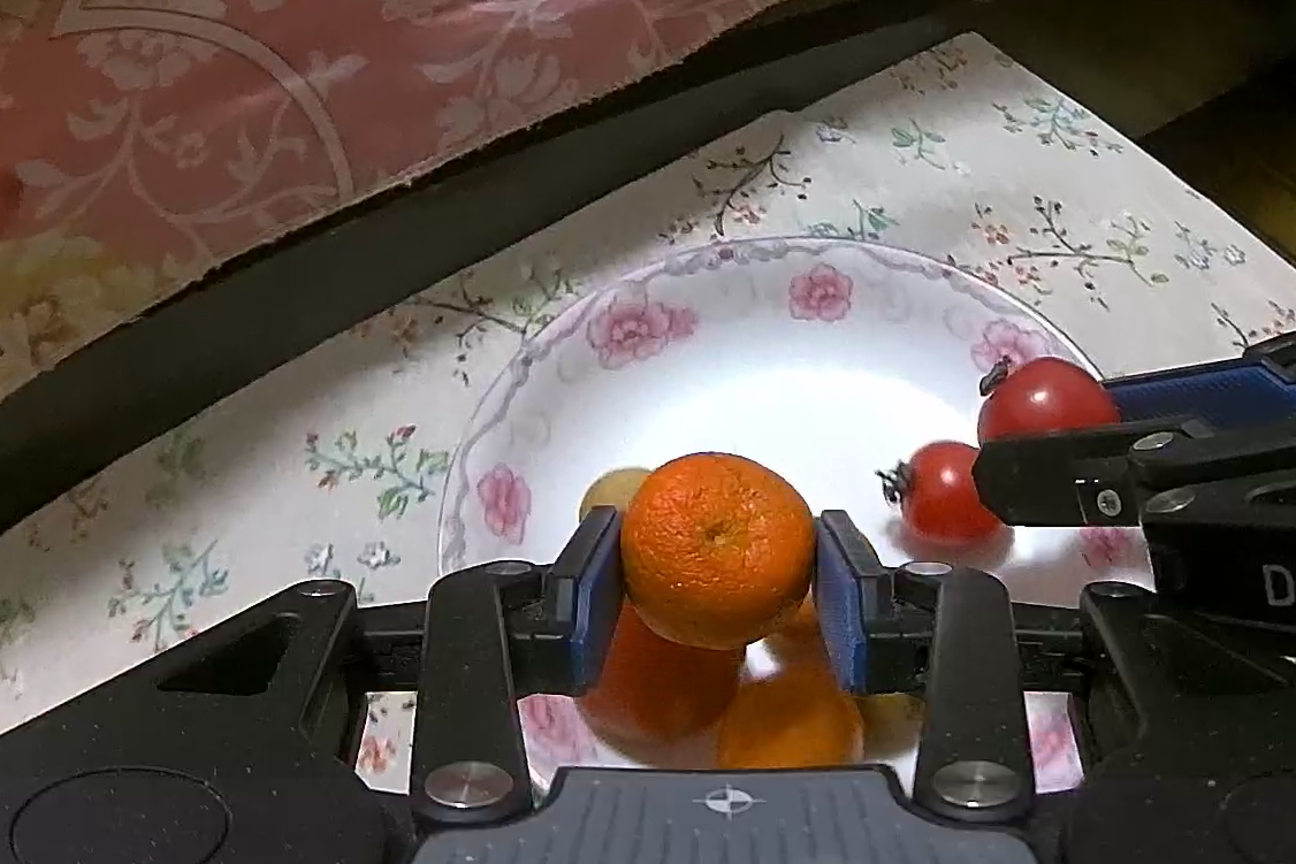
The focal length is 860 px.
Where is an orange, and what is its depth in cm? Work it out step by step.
Position in the image: (714, 532)
Endpoints: (717, 453), (717, 648)
Apparent size = 648 - 453 = 195 px
Physical size ≈ 3.1 cm
Distance from the camera = focal length * physical size / apparent size = 860 * 3.1 / 195 = 13.7 cm
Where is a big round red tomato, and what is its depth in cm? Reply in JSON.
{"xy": [1039, 397], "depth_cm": 15.9}
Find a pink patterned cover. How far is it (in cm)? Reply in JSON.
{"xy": [336, 7], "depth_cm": 21.5}
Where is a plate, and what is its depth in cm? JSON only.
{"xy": [816, 360], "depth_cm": 25.4}
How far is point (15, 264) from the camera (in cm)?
18.5
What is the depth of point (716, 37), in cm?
29.9
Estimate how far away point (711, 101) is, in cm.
30.3
